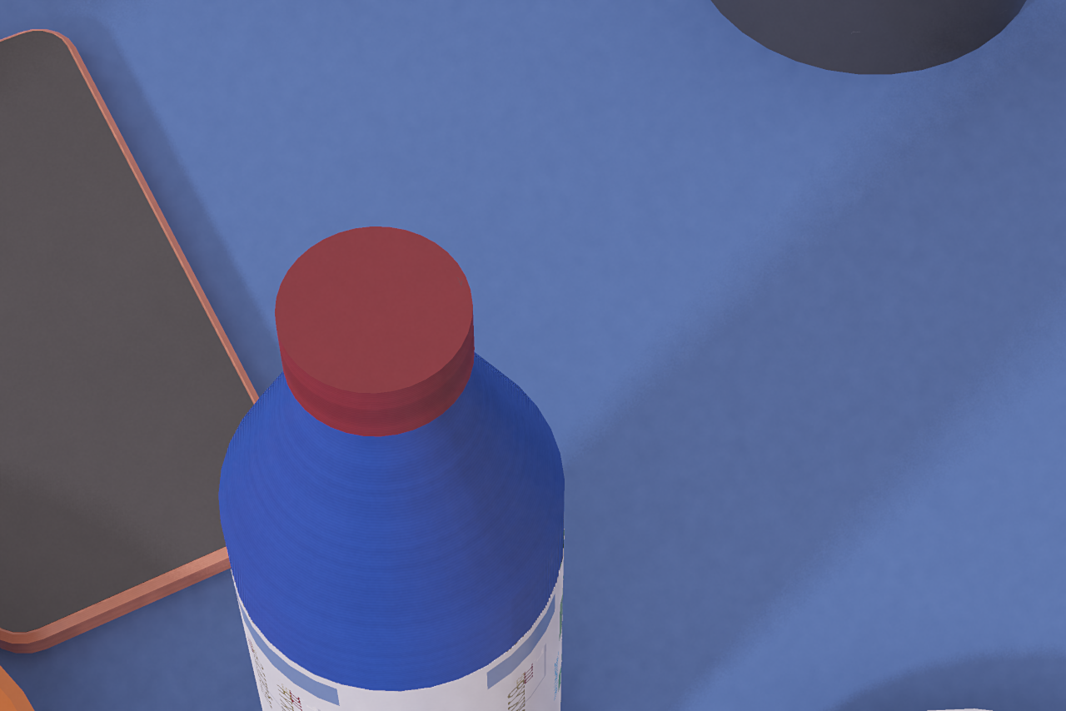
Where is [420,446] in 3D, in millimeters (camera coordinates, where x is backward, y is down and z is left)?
(-399, 14, 17)

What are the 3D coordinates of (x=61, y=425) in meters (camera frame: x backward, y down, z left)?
(-0.583, 0.016, 0.108)

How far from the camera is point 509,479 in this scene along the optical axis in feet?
1.37

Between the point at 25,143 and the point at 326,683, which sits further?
the point at 25,143

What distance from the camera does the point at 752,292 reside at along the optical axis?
0.61 meters

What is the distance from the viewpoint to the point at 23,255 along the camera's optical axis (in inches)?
23.91

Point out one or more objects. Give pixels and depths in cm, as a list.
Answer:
- bottle (393, 498): 40.3 cm

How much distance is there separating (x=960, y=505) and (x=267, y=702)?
0.601 ft

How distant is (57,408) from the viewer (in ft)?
1.92

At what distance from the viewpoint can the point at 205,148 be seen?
634mm

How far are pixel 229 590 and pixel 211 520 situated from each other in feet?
0.05

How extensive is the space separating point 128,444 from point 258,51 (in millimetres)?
122

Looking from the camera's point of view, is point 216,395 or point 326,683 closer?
point 326,683

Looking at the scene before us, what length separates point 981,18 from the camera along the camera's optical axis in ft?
2.10

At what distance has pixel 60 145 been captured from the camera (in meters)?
0.62

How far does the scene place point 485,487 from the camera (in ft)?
1.35

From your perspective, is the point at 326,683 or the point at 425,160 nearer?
the point at 326,683

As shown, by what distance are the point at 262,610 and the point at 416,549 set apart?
0.04 metres
